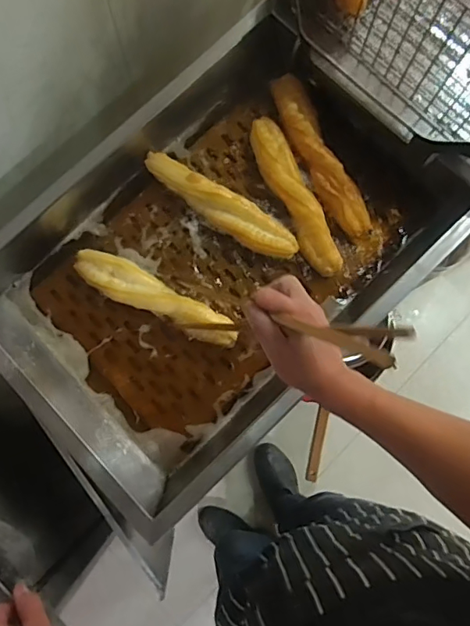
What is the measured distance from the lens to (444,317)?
1512mm

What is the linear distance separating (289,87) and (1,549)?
2.637 ft

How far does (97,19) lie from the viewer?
746mm

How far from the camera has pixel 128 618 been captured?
136.0cm

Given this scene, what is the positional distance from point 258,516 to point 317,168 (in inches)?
38.05

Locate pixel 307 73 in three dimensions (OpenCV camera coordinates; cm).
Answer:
(12.0, -39.9, 83.8)

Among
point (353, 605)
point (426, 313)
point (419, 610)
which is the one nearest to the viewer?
point (419, 610)

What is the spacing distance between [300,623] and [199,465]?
1.029 feet

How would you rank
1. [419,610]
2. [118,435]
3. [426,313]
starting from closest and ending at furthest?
[419,610]
[118,435]
[426,313]

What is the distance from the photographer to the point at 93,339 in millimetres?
788

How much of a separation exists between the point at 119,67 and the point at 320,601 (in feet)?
2.782

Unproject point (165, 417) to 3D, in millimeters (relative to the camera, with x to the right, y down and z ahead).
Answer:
(-110, 166, 775)

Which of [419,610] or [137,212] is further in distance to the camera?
[137,212]

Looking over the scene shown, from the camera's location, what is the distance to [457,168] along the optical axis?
0.768 m

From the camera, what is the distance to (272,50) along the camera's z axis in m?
0.822

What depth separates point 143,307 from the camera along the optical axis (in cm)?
75.7

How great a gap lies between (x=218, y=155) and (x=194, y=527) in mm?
1137

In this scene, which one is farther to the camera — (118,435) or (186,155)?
(186,155)

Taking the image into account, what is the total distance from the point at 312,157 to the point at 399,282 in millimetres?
248

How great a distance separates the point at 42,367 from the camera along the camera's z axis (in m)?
0.730

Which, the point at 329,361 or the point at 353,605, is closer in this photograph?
the point at 353,605

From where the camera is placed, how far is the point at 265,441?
54.38 inches

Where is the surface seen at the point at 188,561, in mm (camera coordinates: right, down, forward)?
(-140, 740, 1460)
